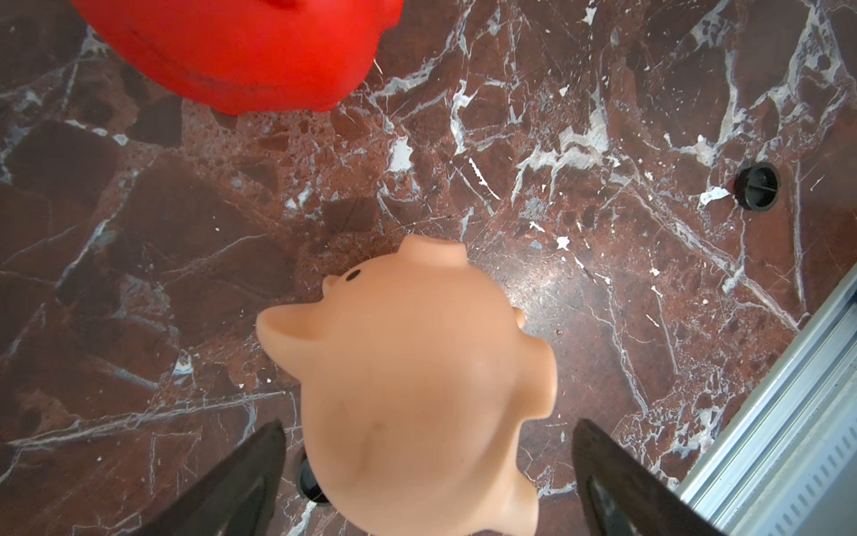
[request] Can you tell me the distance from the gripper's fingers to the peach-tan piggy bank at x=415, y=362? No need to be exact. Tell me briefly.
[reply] Estimated at 22 mm.
